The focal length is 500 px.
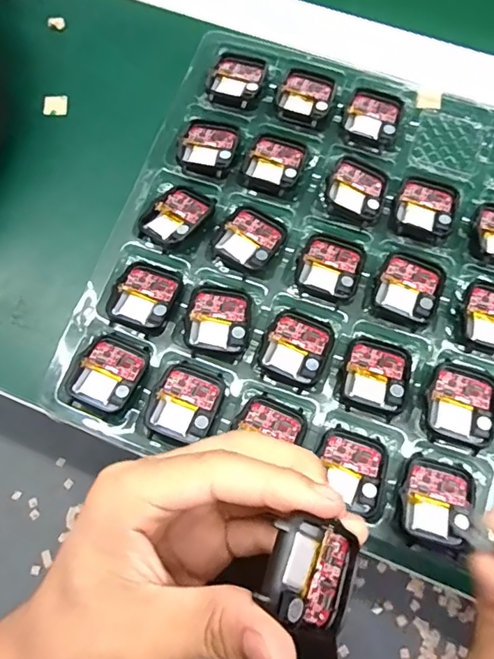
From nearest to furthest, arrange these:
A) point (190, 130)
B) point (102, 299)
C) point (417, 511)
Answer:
point (417, 511) → point (102, 299) → point (190, 130)

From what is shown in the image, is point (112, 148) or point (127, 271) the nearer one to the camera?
point (127, 271)

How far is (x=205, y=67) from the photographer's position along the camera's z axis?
33.9 cm

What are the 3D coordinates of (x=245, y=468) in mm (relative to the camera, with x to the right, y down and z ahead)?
(-1, 49, 175)

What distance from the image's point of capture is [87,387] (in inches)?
11.14

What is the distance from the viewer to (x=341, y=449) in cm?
27.4

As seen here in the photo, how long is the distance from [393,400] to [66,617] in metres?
0.186

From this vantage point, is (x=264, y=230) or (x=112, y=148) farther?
(x=112, y=148)

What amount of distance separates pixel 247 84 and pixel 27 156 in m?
0.157

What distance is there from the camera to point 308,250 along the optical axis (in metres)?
0.304

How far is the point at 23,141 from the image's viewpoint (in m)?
0.335

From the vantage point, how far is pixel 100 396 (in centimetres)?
28.2

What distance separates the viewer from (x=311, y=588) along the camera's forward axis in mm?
174

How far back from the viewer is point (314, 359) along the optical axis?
11.16 inches

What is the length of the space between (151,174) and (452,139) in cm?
20.0

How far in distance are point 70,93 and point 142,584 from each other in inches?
12.81

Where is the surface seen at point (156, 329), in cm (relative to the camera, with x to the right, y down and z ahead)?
(-5.3, 0.0, 29.0)

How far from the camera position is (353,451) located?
274 millimetres

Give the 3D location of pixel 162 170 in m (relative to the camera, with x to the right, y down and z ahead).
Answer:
(-0.054, -0.102, 0.320)

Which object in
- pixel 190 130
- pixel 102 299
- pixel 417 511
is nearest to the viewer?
pixel 417 511

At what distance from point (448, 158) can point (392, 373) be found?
15.3cm

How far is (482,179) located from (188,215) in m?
0.187

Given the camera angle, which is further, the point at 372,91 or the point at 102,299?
the point at 372,91
